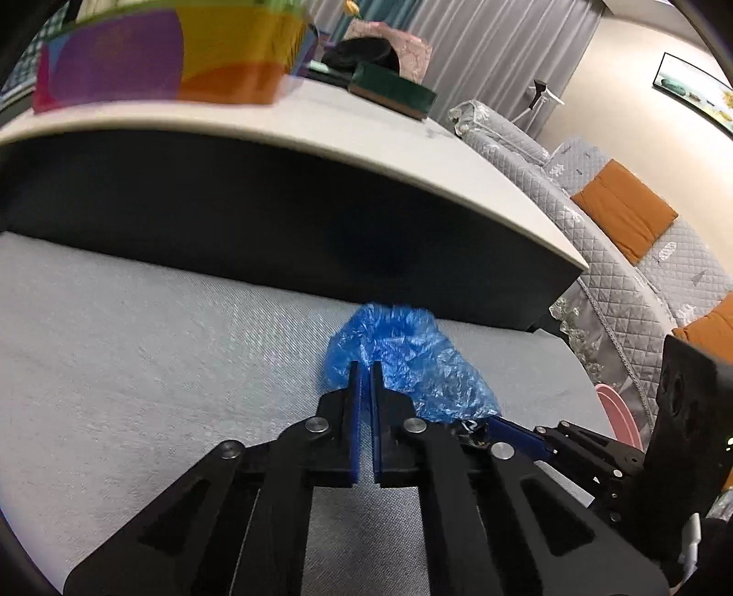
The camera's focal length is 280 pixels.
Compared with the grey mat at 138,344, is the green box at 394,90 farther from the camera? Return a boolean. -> True
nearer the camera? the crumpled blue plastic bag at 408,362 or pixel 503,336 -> The crumpled blue plastic bag at 408,362 is closest.
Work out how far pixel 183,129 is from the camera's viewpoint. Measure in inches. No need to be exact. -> Pixel 183,129 sits about 4 inches away.
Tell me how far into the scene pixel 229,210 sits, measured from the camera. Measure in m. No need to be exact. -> Somewhere near 0.13 metres.
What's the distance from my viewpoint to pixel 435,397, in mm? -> Pixel 435,397 sits about 126 millimetres away.
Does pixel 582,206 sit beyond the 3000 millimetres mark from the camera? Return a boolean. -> False
